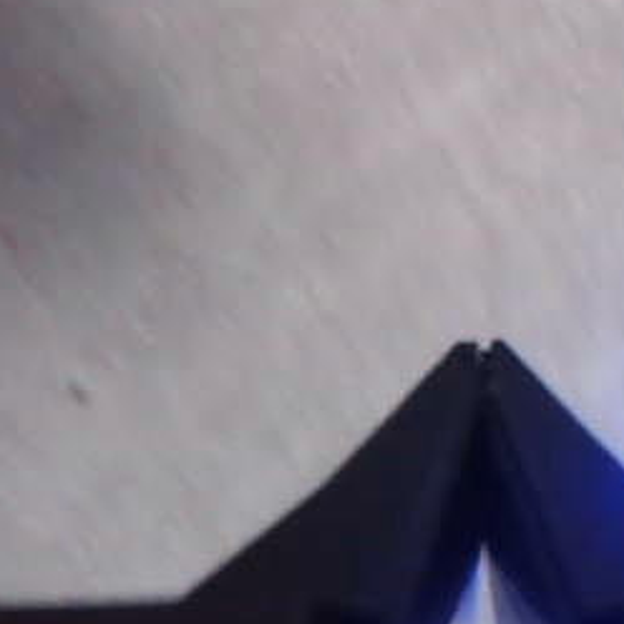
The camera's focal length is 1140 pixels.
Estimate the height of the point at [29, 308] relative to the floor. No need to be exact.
0 mm
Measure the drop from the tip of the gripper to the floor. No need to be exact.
152 mm
